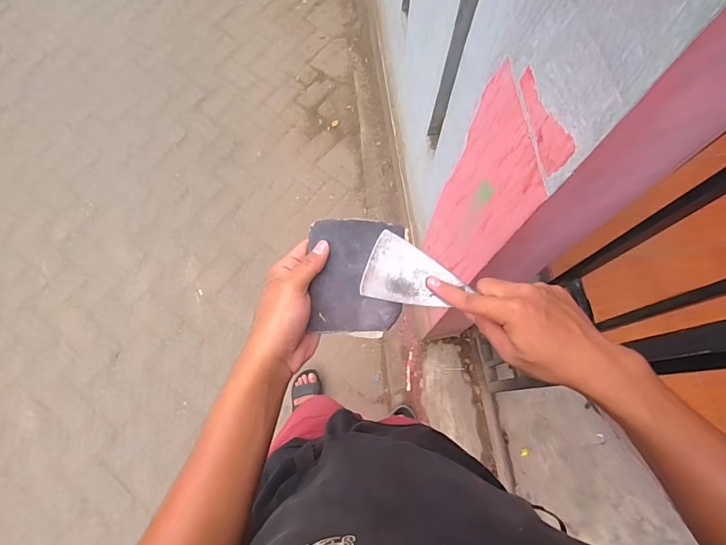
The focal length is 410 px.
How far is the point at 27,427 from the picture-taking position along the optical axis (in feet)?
4.67

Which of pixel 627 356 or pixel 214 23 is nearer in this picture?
pixel 627 356

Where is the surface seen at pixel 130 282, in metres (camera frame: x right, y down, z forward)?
(-0.931, 0.041, 1.638)

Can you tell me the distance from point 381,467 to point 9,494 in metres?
1.68

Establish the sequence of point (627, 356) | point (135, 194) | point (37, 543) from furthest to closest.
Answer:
point (135, 194) > point (37, 543) > point (627, 356)

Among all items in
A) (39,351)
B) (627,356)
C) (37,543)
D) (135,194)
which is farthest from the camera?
(135,194)

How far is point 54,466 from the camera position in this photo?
139.9cm

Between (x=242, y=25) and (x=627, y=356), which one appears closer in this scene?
(x=627, y=356)

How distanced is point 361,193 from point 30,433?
1.51m

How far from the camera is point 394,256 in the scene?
43.6cm

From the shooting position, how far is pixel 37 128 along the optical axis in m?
1.85

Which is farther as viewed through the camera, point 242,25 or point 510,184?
point 242,25

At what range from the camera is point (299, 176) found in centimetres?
182.9

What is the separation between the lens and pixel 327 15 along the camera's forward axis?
2062mm

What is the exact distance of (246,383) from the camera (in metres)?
0.37

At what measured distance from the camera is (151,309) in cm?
159.0

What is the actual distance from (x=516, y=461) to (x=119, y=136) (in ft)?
6.94

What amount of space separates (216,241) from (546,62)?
4.838ft

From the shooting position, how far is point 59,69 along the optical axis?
6.391ft

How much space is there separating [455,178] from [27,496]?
5.599ft

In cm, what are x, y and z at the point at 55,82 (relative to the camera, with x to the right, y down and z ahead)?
(-146.2, -90.3, 193.3)

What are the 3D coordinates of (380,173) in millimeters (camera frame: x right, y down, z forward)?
(75, -436, 1825)

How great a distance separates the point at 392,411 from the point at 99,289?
4.073 ft
